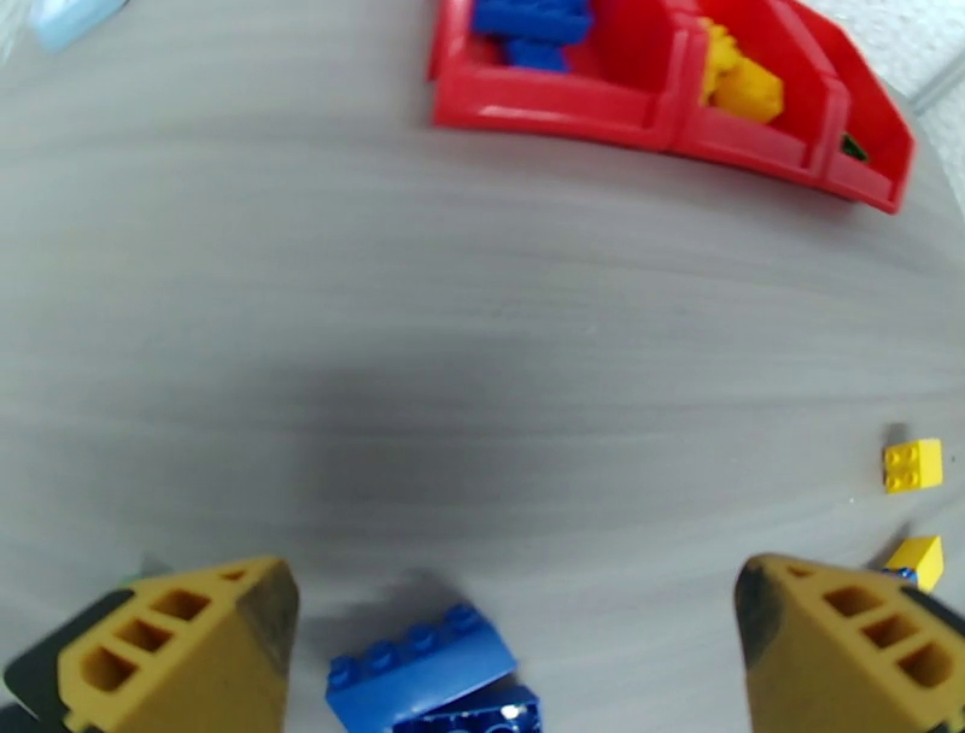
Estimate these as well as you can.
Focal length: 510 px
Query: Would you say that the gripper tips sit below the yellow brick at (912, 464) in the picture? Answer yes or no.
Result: yes
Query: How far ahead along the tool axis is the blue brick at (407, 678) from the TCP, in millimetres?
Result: 12 mm
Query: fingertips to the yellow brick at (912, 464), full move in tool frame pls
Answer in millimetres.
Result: right by 258 mm; down by 85 mm; forward by 112 mm
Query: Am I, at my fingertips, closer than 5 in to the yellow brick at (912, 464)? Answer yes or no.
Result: no
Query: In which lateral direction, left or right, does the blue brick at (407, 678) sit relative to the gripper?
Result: left
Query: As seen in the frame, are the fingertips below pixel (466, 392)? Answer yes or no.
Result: yes
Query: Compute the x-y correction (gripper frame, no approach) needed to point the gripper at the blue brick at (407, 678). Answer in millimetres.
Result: left by 33 mm; down by 67 mm
